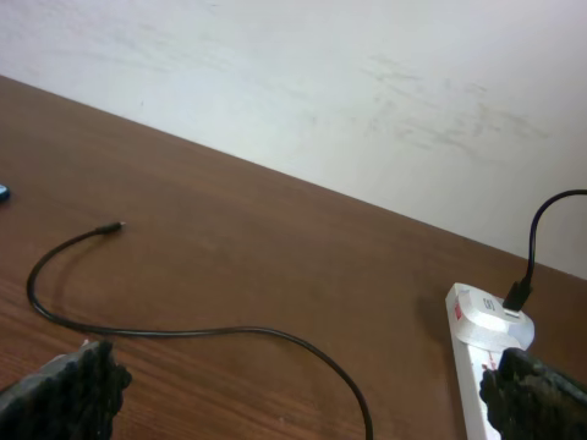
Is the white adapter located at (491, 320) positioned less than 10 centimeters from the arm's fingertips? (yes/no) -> no
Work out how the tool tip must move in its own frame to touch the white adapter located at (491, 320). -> right 15.8 centimeters; down 15.4 centimeters; forward 20.7 centimeters
